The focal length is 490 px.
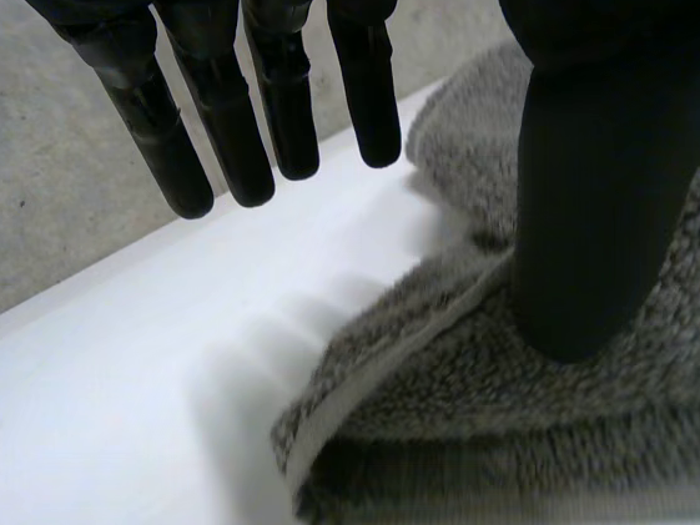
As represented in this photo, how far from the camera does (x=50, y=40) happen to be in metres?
0.563

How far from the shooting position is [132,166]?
2.043 feet

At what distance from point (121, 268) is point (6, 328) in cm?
12.8

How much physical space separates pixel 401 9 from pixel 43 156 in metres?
0.543

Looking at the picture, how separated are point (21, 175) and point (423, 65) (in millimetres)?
589

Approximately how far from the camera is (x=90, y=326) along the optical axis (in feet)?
1.579

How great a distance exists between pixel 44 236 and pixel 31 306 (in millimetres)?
86

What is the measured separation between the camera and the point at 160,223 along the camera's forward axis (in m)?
0.647

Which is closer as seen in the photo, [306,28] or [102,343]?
[102,343]

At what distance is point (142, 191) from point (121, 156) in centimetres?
4.8

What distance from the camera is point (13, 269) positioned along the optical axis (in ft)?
1.906

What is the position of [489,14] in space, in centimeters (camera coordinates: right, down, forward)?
(24.1, -42.8, 83.8)

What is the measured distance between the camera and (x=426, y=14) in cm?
78.1

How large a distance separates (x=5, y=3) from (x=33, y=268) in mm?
292

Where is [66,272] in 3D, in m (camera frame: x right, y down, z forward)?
(-0.346, 0.012, 0.604)

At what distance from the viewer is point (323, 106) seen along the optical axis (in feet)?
2.388

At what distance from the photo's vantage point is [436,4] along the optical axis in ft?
2.578

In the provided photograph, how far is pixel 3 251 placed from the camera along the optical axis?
573 mm

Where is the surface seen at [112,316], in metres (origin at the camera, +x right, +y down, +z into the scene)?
(-0.233, 0.053, 0.486)
